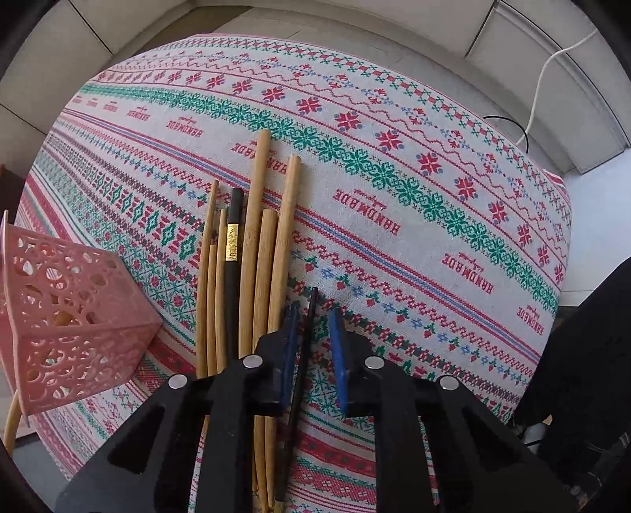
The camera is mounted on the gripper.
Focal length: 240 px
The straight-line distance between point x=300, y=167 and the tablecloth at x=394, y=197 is 2.2 in.
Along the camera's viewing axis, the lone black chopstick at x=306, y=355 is 4.8 in out.
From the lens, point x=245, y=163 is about 5.3 in away.
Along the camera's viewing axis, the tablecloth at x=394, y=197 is 5.1 in out.
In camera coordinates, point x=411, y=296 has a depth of 4.9 in.
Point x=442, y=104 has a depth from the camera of 5.3 in.
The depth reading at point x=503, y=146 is 5.1 in.
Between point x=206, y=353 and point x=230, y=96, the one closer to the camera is point x=206, y=353.
